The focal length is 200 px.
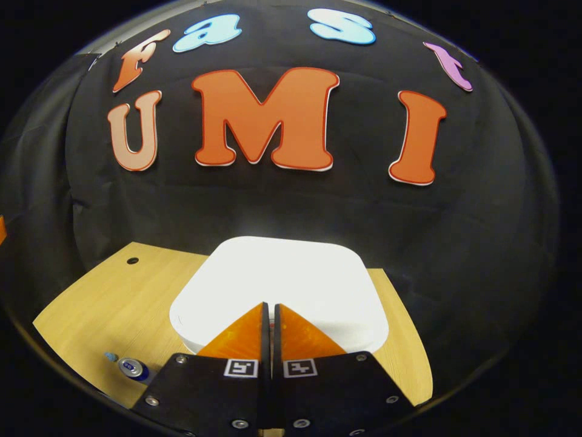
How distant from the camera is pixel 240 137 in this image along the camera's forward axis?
42.9cm

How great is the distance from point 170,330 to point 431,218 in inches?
32.66

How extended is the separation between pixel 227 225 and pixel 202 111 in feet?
1.299

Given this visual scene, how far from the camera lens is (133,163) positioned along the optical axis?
18.87 inches

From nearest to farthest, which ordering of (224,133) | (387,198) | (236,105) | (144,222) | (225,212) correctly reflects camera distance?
(236,105), (224,133), (387,198), (225,212), (144,222)

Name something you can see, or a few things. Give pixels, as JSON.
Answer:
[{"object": "white desktop bin", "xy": [297, 279]}, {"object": "can", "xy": [133, 368]}]

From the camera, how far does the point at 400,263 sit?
60.7cm

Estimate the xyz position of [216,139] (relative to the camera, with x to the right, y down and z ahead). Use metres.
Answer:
(-0.184, -0.234, 0.433)

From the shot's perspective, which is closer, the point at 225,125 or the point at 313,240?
the point at 225,125

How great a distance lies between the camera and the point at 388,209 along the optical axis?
19.83 inches

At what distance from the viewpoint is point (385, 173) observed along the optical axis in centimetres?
44.9

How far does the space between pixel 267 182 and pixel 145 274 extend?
1.869 ft

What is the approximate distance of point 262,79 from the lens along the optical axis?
1.112ft

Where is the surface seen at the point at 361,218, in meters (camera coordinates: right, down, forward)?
(0.201, -0.002, 0.530)

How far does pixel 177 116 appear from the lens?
39.4 centimetres

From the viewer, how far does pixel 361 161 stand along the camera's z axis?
0.441 m

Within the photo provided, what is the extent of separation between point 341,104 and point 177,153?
460mm

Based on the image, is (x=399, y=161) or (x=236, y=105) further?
(x=399, y=161)
